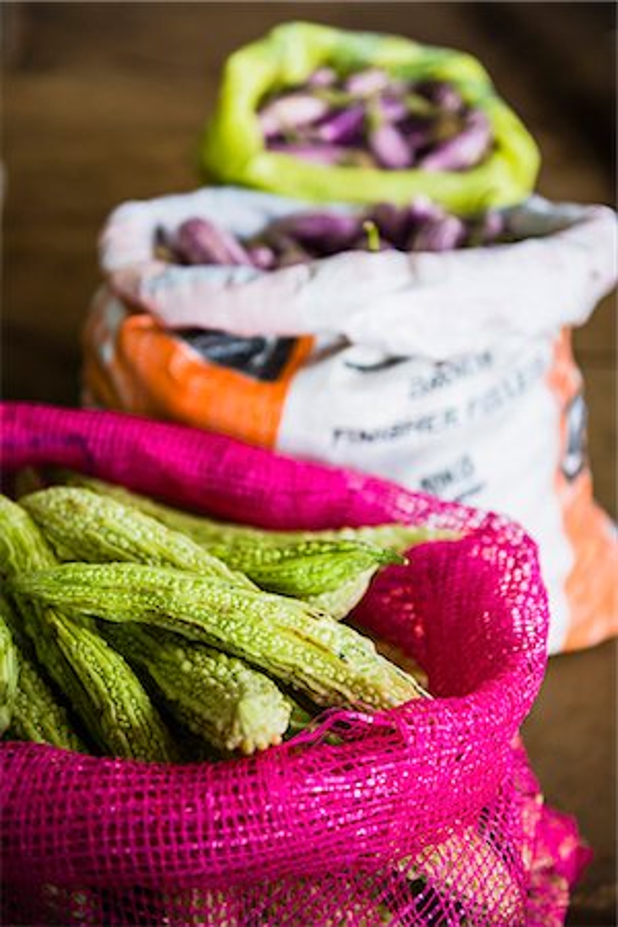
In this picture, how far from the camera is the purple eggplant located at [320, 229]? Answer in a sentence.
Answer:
The scene depth at the purple eggplant located at [320, 229] is 1.6 m.
